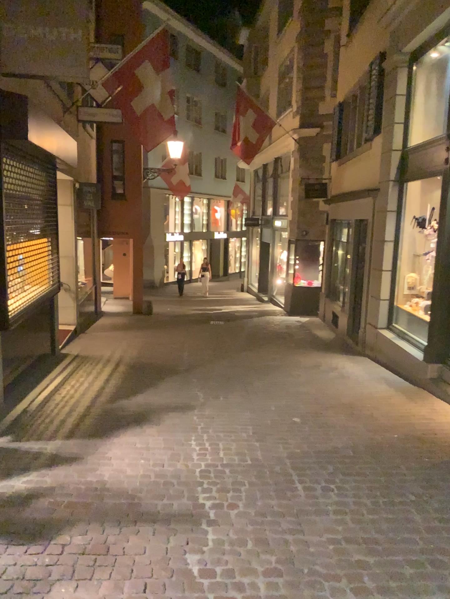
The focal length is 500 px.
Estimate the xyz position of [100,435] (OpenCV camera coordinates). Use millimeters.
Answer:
(-1066, 1232, 4309)

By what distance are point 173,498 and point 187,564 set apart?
0.69m

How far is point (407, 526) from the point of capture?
299 cm

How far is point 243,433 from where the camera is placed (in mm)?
4496

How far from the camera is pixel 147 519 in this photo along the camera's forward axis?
9.72ft

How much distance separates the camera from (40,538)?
8.96ft

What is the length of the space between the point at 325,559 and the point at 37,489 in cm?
189

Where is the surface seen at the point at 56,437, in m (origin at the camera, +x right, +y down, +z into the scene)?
(-1.42, 1.23, 4.22)

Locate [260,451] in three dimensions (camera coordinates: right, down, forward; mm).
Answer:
(295, 1302, 4086)

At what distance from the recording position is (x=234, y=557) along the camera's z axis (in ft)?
8.66

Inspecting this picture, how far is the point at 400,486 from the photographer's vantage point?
350cm

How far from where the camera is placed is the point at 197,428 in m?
4.57

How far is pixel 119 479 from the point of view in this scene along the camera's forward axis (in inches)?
136

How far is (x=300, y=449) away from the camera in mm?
4160
